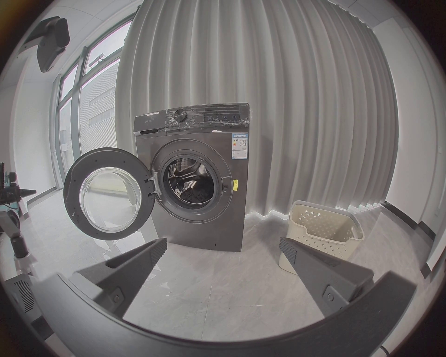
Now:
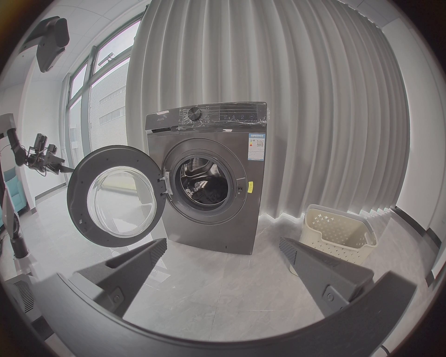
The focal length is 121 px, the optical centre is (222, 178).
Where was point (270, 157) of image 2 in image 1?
[257, 155]
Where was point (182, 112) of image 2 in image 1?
[169, 114]
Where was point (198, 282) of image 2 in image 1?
[189, 280]
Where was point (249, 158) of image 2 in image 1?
[233, 157]
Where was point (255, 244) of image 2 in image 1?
[245, 241]
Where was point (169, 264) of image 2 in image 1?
[161, 263]
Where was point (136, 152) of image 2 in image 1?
[125, 154]
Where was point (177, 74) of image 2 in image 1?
[166, 76]
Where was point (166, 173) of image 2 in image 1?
[155, 173]
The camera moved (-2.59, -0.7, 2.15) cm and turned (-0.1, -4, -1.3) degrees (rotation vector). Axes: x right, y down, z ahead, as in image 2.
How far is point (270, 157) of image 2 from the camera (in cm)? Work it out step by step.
Match in image 1: (257, 155)
Lens distortion: small
Corrected for the turn = (257, 155) rotated by (0.1, 4, 1.3) degrees = (267, 155)
Parallax in x = 267 − 270 = -3 px, too small to triangulate
Depth ≈ 92.6 cm
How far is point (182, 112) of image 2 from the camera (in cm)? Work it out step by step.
Match in image 1: (169, 114)
Lens distortion: too large to triangulate
Depth ≈ 47.9 cm
